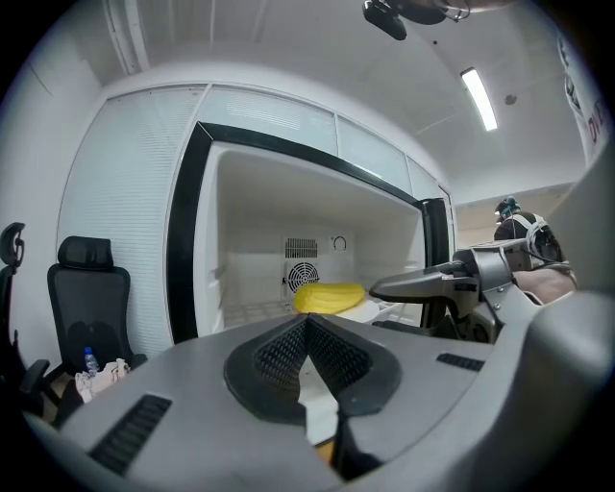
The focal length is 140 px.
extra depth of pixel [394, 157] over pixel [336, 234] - 39 in
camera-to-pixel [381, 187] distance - 7 in
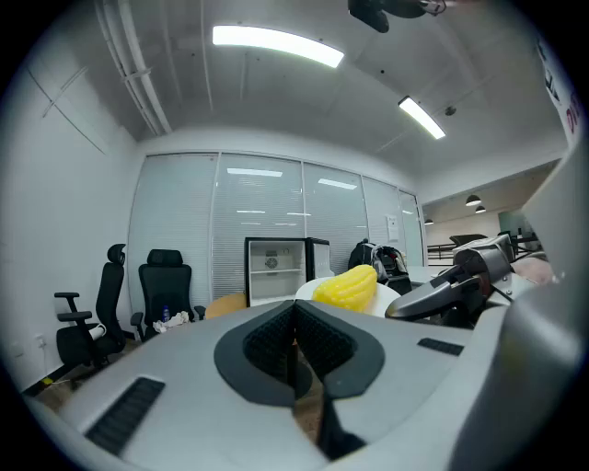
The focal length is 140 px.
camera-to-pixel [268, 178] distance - 64 in
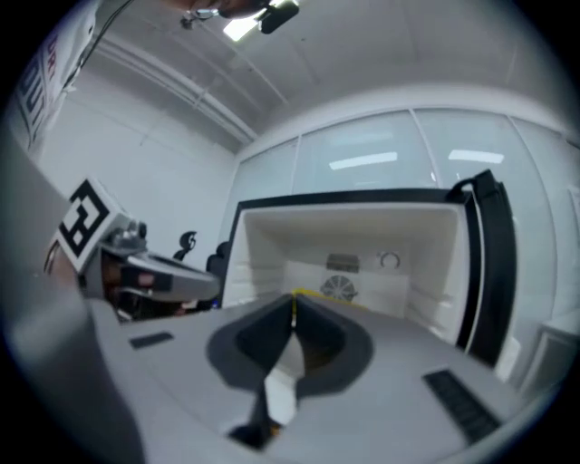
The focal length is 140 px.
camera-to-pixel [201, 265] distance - 59 in
